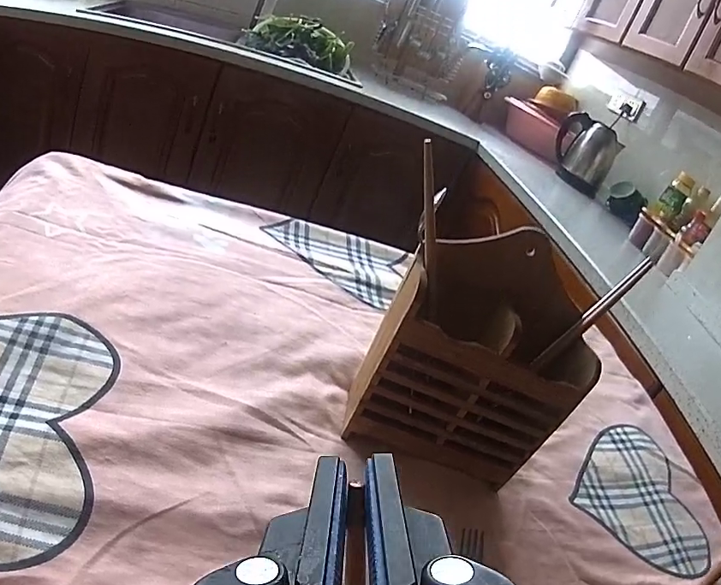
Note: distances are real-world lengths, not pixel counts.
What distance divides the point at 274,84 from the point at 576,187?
0.930 metres

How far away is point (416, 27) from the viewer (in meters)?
1.546

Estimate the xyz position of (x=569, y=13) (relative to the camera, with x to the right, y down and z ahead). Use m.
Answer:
(0.731, -0.997, 1.576)

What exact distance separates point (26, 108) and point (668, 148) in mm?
1853

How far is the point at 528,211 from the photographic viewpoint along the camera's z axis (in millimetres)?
1113

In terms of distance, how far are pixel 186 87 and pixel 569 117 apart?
1.110 metres

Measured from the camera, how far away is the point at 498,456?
0.382 metres

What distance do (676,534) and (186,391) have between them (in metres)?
0.476

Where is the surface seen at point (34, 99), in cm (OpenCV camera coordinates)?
(-85.3, -53.1, 114.3)

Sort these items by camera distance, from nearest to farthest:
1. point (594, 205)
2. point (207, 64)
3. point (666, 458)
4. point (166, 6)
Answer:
point (666, 458) → point (207, 64) → point (594, 205) → point (166, 6)

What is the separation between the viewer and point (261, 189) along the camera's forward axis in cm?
141.4

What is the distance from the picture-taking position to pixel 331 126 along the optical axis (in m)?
1.335

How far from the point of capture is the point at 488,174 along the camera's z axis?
4.327 feet

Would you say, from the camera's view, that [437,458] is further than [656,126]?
No

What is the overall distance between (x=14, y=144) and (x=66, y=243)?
109.9 cm

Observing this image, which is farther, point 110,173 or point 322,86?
point 322,86

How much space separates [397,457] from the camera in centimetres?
38.3

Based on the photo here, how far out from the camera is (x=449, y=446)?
38.0 cm

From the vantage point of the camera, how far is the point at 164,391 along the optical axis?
344mm

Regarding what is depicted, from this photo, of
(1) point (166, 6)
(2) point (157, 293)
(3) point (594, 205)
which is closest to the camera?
(2) point (157, 293)

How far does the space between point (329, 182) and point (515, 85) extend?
0.882 meters

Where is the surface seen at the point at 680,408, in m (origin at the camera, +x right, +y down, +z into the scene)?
(0.440, 0.150, 0.617)

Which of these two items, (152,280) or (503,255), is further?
(152,280)
